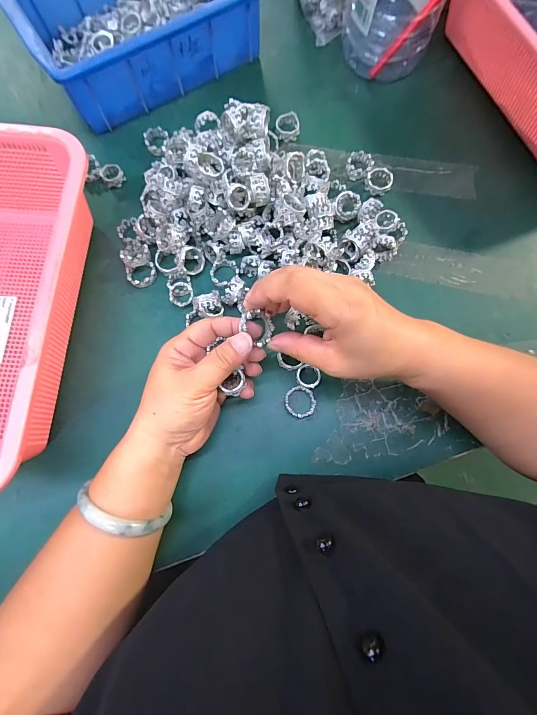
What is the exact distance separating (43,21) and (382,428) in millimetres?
588

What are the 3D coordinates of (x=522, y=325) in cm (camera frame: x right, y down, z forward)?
(24.9, -3.2, 32.2)

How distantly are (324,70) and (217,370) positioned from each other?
15.87 inches

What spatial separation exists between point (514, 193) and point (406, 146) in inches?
4.95

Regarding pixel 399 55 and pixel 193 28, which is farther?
pixel 399 55

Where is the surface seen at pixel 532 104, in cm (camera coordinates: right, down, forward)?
(26.3, -25.2, 32.7)

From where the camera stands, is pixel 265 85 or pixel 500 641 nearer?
pixel 500 641

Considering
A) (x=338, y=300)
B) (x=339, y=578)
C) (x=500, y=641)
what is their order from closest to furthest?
(x=500, y=641), (x=339, y=578), (x=338, y=300)

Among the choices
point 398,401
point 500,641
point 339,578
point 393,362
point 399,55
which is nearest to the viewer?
point 500,641

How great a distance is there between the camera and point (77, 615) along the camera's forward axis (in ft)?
0.686

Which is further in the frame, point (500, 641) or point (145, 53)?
point (145, 53)

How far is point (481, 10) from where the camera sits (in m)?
0.331

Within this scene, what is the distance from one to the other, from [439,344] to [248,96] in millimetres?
372

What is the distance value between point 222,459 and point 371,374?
0.495ft

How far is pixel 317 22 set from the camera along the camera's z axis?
40.0 centimetres

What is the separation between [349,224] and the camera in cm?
34.5

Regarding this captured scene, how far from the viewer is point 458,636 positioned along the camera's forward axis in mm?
138

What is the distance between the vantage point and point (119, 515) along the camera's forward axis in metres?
0.223

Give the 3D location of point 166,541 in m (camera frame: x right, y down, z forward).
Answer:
(-0.084, 0.153, 0.271)

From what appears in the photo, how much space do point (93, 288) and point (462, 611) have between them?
1.212 feet

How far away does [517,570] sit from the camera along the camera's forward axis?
0.513ft

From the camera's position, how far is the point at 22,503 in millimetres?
286

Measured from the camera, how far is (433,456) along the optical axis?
0.296 metres
